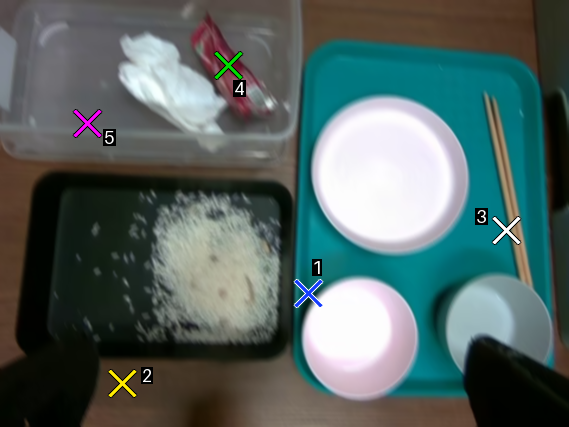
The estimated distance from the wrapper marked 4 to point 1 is 28 cm.
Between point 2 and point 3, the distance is 48 cm.
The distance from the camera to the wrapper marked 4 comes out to 44 cm.
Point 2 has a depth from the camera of 41 cm.
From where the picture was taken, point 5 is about 44 cm away.
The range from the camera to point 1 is 44 cm.
